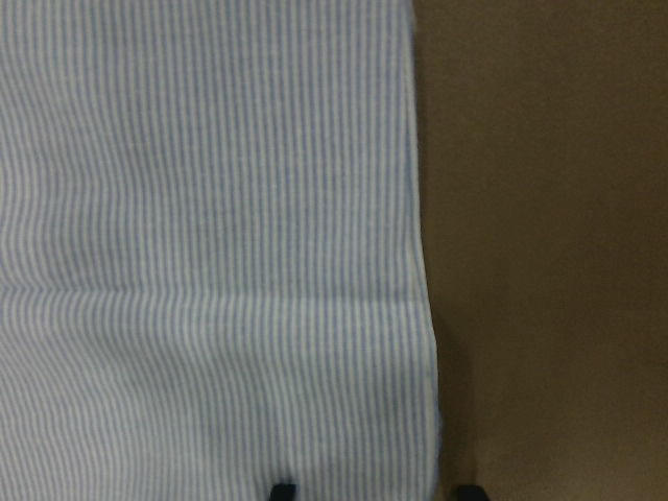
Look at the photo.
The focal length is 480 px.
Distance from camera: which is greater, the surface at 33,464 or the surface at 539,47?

The surface at 33,464

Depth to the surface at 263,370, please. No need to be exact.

Roughly 14 centimetres

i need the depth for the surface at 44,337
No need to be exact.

Roughly 14 centimetres

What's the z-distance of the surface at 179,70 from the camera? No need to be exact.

Roughly 13 centimetres

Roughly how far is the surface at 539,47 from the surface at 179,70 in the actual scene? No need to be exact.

Roughly 9 centimetres

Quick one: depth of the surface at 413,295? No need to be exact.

Roughly 14 centimetres

